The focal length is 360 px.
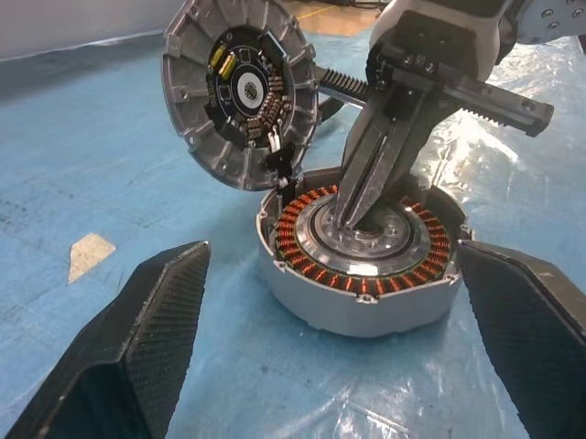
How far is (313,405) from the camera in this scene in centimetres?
13.4

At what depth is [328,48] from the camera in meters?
0.556

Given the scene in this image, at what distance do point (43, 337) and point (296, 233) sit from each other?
125mm

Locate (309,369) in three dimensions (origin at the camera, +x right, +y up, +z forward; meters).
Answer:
(0.006, -0.059, 0.145)

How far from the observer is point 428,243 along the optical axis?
0.150 m

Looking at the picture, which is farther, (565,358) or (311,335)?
(311,335)

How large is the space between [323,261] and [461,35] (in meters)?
0.114

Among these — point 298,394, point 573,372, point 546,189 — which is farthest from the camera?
point 546,189

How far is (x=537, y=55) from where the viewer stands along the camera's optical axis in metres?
0.501

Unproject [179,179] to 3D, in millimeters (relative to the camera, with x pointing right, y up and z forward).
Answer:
(-83, 31, 264)

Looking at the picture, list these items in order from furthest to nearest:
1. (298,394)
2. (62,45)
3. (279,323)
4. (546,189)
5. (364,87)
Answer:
1. (62,45)
2. (546,189)
3. (364,87)
4. (279,323)
5. (298,394)

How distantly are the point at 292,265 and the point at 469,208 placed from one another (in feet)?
0.451

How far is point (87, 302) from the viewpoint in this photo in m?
0.178

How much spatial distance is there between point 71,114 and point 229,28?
1.003ft

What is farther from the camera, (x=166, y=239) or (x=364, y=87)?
(x=166, y=239)

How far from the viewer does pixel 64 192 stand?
0.843ft

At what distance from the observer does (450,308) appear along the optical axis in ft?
0.539

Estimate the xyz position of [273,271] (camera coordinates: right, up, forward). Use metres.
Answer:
(-0.008, -0.020, 0.144)

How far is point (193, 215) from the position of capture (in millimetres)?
229

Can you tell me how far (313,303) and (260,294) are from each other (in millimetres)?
45

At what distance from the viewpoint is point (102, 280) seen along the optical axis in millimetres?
189

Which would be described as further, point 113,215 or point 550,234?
point 113,215

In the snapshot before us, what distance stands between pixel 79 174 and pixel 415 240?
25.4cm
